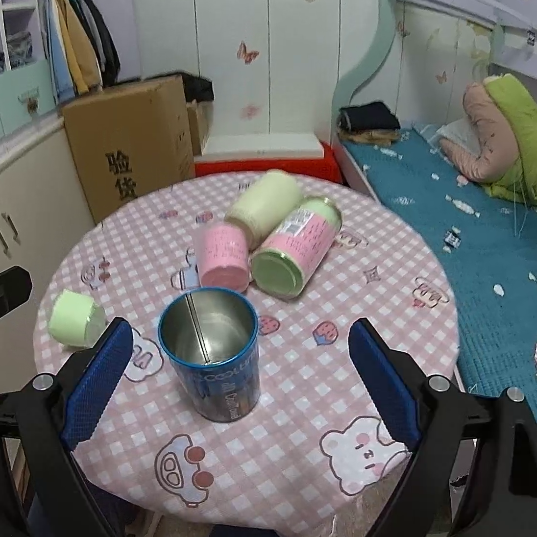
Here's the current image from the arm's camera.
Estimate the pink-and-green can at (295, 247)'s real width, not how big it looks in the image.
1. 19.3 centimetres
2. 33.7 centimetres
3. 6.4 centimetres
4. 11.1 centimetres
3.
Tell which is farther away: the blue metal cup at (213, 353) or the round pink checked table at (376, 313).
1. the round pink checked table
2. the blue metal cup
1.
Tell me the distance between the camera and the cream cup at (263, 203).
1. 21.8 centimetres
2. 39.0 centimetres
2.
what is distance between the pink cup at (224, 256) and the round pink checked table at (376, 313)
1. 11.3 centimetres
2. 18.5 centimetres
2.
